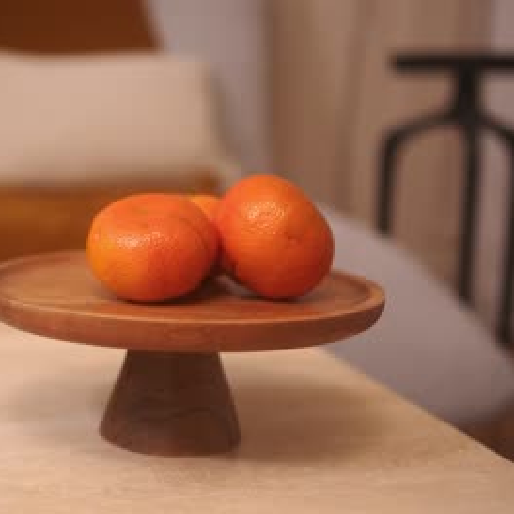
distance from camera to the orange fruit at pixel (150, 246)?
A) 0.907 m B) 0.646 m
A

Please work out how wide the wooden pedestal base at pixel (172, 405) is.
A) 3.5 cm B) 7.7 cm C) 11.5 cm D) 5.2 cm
B

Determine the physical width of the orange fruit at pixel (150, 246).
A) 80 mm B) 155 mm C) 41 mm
A

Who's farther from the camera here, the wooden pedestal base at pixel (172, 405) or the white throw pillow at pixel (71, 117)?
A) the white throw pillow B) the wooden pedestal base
A

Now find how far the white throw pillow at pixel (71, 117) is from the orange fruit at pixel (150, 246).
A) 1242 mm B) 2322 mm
A

